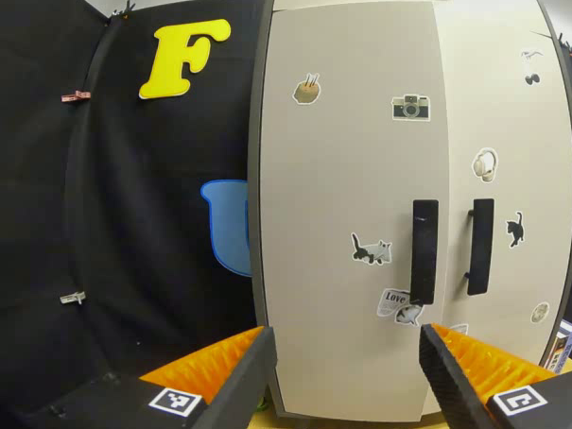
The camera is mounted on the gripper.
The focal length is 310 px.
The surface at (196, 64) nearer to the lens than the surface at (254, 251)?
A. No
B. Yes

A.

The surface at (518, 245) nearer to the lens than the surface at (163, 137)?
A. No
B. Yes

B.

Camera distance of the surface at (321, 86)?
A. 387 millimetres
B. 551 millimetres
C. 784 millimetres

A.

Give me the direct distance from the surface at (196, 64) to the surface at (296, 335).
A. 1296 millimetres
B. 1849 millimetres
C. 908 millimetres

C.

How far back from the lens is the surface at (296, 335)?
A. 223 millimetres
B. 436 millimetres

B.

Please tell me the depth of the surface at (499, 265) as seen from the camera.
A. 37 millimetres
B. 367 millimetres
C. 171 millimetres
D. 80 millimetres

B.

